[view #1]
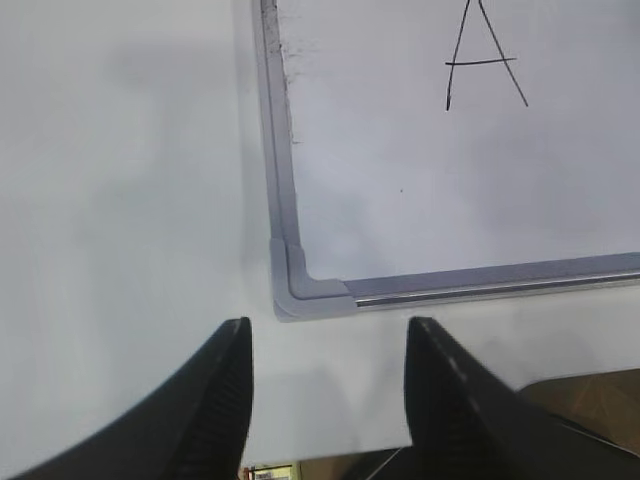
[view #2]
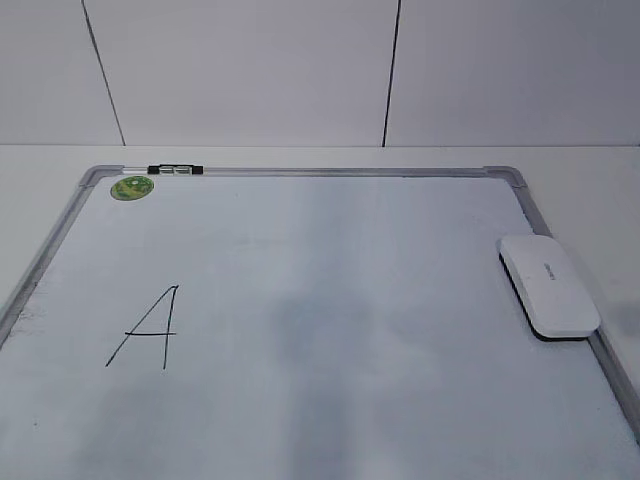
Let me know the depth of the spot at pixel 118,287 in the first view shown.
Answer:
28 cm
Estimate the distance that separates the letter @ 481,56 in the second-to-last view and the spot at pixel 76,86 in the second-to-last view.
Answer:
28 cm
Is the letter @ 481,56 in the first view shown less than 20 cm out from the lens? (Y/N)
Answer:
N
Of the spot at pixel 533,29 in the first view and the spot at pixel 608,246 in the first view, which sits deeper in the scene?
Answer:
the spot at pixel 533,29 in the first view
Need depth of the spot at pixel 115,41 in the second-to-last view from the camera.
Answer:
35 cm
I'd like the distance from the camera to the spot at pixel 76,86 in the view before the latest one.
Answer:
33 cm
